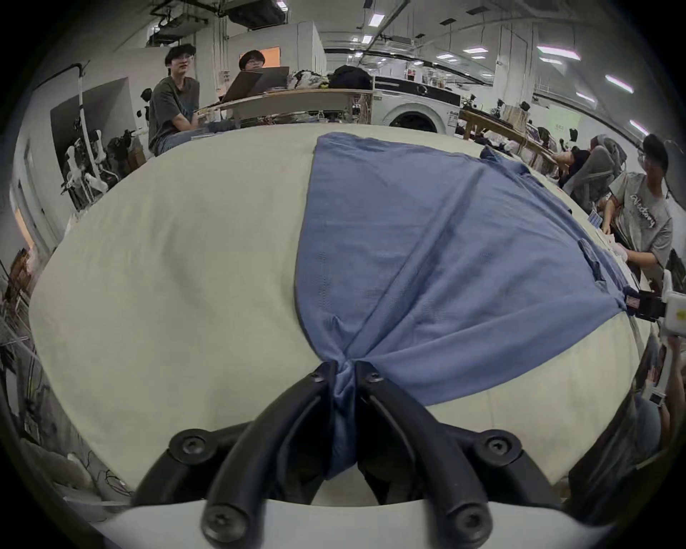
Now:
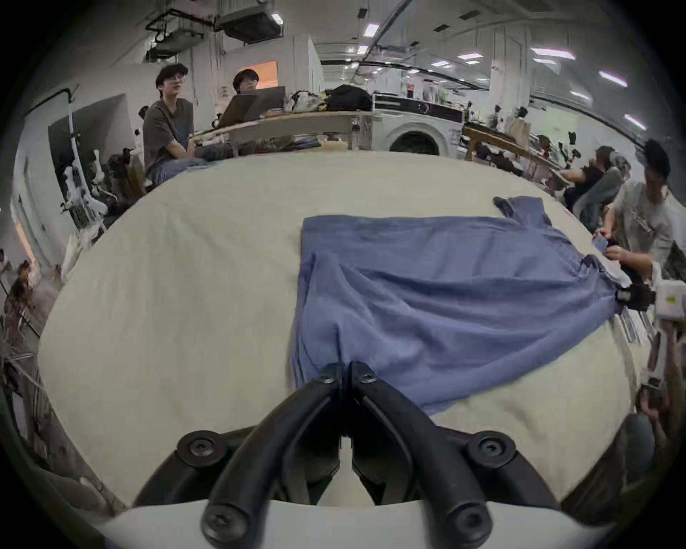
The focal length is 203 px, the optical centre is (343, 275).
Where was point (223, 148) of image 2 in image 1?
[225, 124]
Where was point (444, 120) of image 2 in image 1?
[442, 102]
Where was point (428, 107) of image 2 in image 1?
[426, 89]
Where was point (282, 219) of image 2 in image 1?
[282, 154]
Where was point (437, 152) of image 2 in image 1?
[435, 131]
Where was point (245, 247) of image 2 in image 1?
[247, 169]
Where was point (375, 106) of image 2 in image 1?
[375, 86]
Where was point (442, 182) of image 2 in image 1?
[435, 146]
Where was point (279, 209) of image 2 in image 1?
[280, 150]
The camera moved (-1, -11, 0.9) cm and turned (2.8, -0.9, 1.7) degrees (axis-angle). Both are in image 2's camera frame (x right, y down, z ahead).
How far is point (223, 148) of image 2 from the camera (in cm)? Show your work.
In image 1: (225, 124)
Lens distortion: too large to triangulate
Depth by eye ≈ 103.2 cm
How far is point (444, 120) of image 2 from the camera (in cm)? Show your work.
In image 1: (442, 102)
Lens distortion: too large to triangulate
Depth by eye ≈ 89.7 cm
